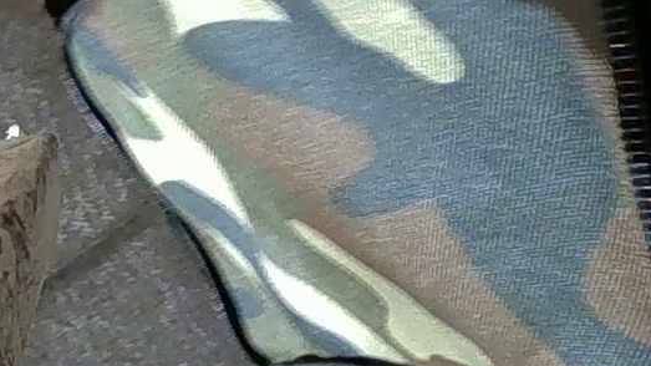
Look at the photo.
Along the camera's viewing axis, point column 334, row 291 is 10.6 in out.
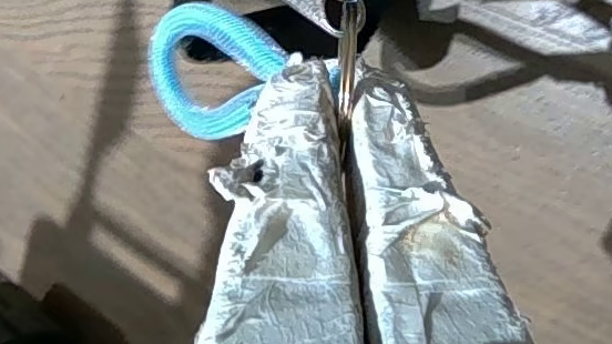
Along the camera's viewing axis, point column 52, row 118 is 17.2 in out.
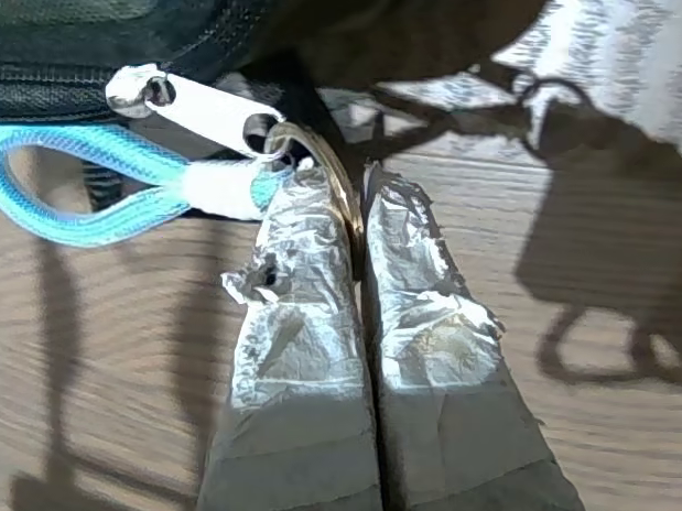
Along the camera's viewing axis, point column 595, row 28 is 9.3 in out.
